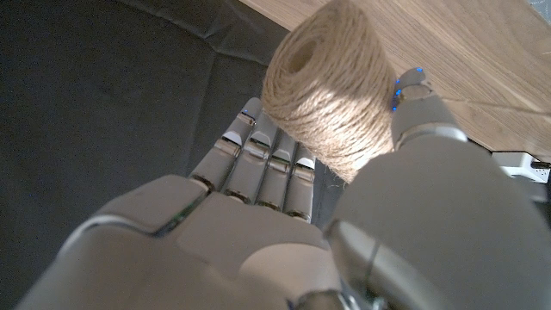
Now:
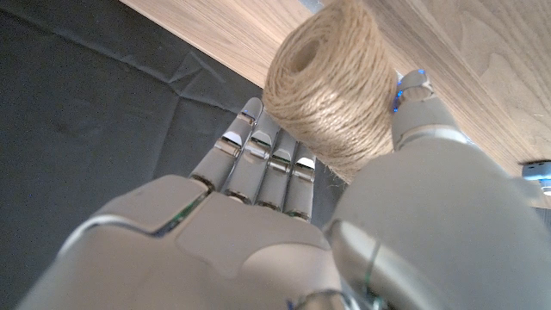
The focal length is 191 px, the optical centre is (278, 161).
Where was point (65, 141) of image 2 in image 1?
[111, 103]
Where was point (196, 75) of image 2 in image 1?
[232, 28]
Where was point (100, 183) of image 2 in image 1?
[144, 146]
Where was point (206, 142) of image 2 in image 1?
[244, 102]
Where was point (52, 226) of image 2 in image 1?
[106, 186]
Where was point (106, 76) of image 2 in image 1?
[143, 33]
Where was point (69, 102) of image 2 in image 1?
[111, 62]
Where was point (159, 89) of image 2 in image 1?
[195, 45]
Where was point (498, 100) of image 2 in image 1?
out of view
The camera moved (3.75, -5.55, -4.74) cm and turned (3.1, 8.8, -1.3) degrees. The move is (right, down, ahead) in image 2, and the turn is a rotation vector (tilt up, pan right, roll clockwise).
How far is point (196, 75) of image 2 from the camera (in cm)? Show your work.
Match in image 1: (232, 28)
Lens distortion: small, but non-square pixels can throw off triangulation
Depth by eye ≈ 43.4 cm
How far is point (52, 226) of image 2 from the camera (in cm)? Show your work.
Match in image 1: (106, 186)
Lens distortion: small, but non-square pixels can throw off triangulation
Depth by eye ≈ 35.0 cm
